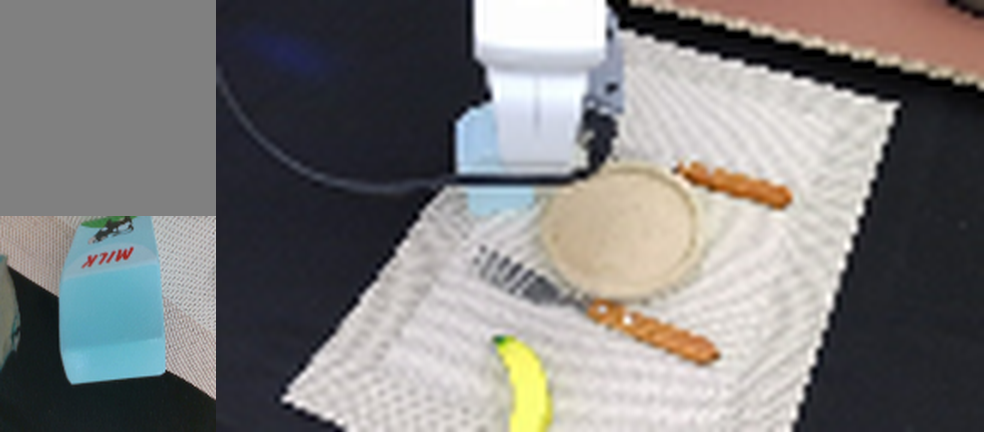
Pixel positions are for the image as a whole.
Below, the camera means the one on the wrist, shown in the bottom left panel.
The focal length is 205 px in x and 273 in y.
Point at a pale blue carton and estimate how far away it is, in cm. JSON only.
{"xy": [114, 313], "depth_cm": 8.6}
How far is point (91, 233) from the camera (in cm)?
11.2
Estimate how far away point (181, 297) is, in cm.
14.9
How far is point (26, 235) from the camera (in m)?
0.127
